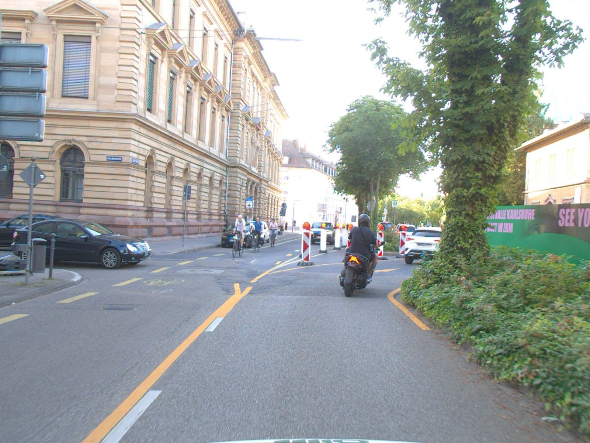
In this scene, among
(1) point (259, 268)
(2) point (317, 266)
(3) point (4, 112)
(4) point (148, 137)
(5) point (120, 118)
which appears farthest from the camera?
(4) point (148, 137)

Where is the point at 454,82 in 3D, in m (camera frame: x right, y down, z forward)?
(2.99, -2.49, 11.22)

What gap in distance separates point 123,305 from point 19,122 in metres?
5.88

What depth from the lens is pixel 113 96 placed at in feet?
89.8

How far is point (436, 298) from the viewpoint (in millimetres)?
9572

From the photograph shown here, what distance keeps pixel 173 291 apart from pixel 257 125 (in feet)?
147

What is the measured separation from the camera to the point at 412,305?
1110cm

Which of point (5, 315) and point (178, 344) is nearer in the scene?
point (178, 344)

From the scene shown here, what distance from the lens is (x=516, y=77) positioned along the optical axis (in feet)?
35.3

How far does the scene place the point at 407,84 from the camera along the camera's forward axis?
1189cm

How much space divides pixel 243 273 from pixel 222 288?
327 cm

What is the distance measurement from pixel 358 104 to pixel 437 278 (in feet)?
95.0

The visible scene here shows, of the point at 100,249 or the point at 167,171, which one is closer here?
the point at 100,249

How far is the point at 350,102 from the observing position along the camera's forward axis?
1558 inches

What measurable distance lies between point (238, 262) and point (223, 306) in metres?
10.9

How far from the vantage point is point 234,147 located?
49.3 meters

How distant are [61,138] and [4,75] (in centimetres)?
1382

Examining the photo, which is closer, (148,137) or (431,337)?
(431,337)

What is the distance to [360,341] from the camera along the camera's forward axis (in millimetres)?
7849

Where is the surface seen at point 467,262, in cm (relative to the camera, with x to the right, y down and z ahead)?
(316, 71, 1092)

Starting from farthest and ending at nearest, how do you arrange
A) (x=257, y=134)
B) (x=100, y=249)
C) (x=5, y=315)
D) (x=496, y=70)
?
(x=257, y=134)
(x=100, y=249)
(x=496, y=70)
(x=5, y=315)

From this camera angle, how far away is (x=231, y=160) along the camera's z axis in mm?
49316

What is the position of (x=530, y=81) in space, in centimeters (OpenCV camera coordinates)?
(425, -242, 1077)
